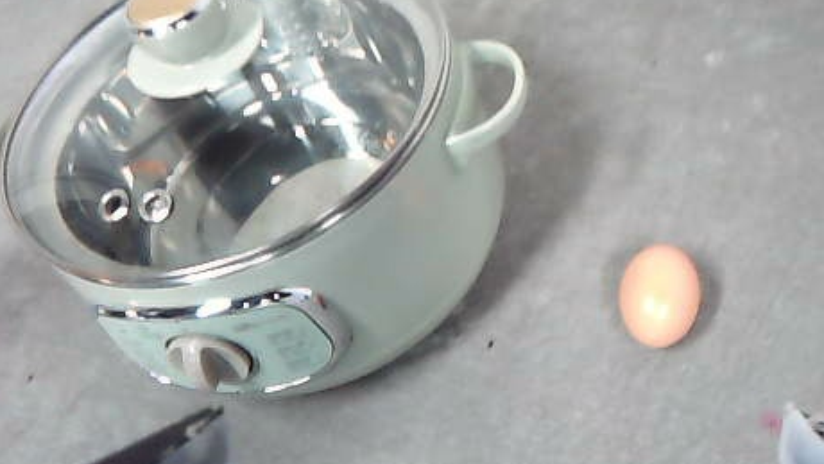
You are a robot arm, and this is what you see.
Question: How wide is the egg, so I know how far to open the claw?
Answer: My estimate is 4.5 cm.

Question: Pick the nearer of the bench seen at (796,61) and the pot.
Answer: The pot is nearer the lens.

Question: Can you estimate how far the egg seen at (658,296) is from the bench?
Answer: The distance is about 21.7 cm.

